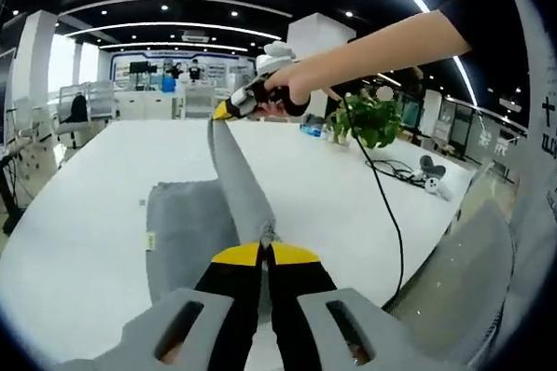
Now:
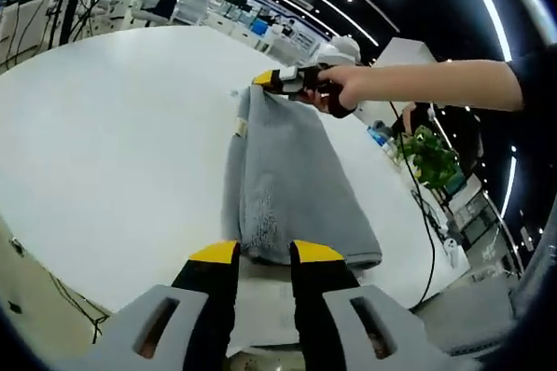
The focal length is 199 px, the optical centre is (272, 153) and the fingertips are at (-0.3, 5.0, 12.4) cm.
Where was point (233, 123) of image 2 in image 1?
[144, 240]
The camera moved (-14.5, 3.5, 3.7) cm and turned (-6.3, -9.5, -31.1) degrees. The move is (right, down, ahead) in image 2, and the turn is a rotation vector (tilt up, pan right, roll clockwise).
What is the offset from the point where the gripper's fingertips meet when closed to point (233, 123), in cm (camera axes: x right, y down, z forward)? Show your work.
Match in image 1: (144, 240)
Lens distortion: too large to triangulate
Depth by eye ≈ 26.5 cm
Right of the camera = (x - centre x) · depth / focal length = (233 - 272) · 26.5 / 199 = -5.2 cm
Down from the camera = (y - centre y) · depth / focal length = (123 - 153) · 26.5 / 199 = -4.0 cm
Offset = (right, down, depth) - fingertips = (-5.2, -4.0, 26.5) - (-0.3, 5.0, 12.4) = (-4.9, -9.0, 14.1) cm
Would the fingertips close on that exact spot? no
